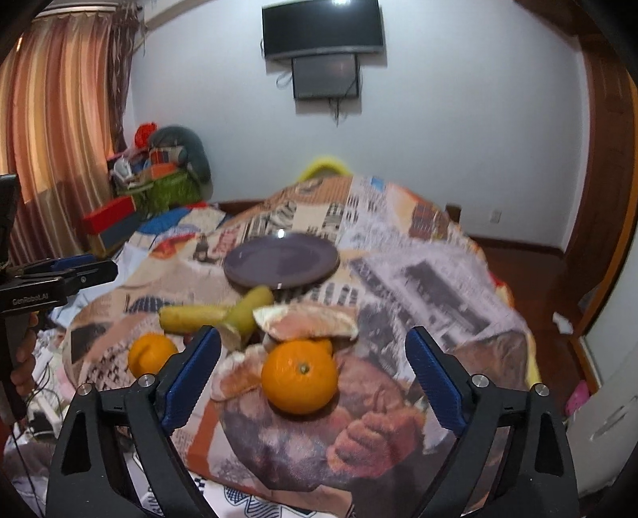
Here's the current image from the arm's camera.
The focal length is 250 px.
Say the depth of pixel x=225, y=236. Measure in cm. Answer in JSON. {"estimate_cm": 50.2}
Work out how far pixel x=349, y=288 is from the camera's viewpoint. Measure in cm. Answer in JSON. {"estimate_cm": 35.5}
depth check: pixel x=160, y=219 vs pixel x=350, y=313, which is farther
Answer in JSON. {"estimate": "pixel x=160, y=219"}
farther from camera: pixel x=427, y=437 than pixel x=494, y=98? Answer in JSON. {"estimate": false}
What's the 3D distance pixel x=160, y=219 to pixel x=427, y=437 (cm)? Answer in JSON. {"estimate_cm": 124.5}
